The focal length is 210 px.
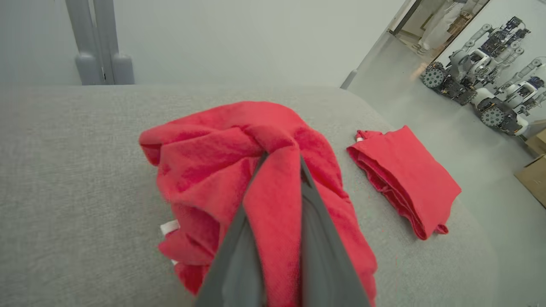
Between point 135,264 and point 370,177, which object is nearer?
point 135,264

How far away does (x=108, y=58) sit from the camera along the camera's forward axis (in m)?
0.474

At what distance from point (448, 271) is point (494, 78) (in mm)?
3245

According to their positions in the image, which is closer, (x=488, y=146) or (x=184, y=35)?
(x=184, y=35)

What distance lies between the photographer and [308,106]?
15.24 inches

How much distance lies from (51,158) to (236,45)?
0.545 m

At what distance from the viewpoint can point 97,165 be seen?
0.180m

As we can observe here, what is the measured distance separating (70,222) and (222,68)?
588 mm

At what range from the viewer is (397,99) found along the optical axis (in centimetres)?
192.8

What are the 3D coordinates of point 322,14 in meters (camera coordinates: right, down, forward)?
(0.160, -0.431, 0.672)

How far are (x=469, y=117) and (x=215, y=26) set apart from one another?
3004 mm

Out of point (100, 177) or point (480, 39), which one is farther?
point (480, 39)

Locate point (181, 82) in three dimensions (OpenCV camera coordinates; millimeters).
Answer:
(-276, -190, 618)

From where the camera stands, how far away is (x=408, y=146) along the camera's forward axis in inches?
15.19

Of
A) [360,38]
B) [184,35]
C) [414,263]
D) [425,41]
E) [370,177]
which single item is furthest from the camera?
[425,41]

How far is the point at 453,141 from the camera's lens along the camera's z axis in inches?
68.51

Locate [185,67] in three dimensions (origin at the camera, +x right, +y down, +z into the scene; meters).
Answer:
(-0.251, -0.225, 0.589)

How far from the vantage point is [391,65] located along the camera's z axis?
255.3 cm

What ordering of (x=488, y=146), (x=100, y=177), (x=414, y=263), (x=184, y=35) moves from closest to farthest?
1. (x=100, y=177)
2. (x=414, y=263)
3. (x=184, y=35)
4. (x=488, y=146)

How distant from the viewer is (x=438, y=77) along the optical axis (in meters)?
2.375

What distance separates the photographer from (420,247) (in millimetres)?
271

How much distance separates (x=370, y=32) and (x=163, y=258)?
40.48 inches

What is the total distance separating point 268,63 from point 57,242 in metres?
0.704
